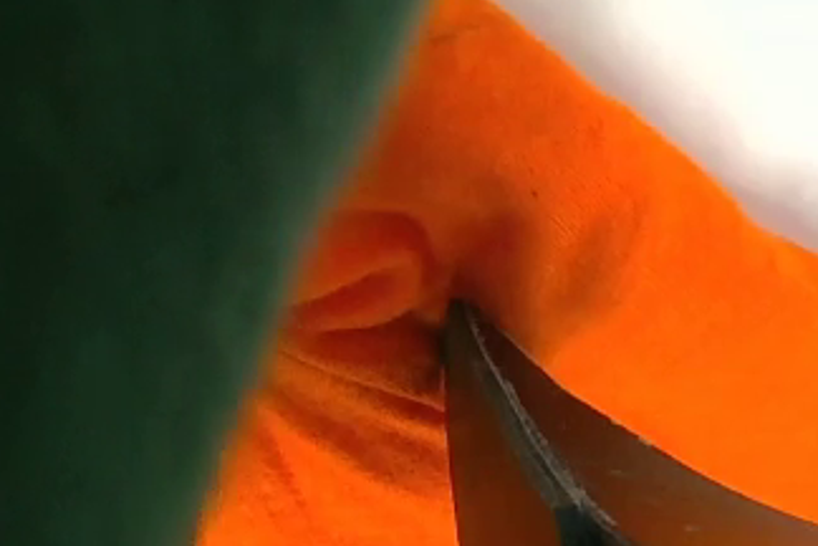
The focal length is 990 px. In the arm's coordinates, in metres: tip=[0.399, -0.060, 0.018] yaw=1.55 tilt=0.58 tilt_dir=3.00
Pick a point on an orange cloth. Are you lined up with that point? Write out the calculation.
Orange cloth: at (511, 193)
Spot straight below the gripper: (321, 334)
Error right in the image ≈ 0.027 m
Error up in the image ≈ 0.024 m
Image right, in the arm's axes = (cos(yaw), sin(yaw)) = (cos(1.55), sin(1.55)) = (0.021, 1.000)
Image up, in the arm's axes = (-sin(yaw), cos(yaw)) = (-1.000, 0.021)
Move = error right · image right + error up · image up = 0.027 · (0.021, 1.000) + 0.024 · (-1.000, 0.021) = (-0.023, 0.028) m
Goal = tip + move = (0.399, -0.060) + (-0.023, 0.028) = (0.376, -0.032) m
Distance to move = √((-0.023)² + 0.028²) = 0.036 m
Lined up (within 0.02 m)? 0.036 ≥ 0.02, so no
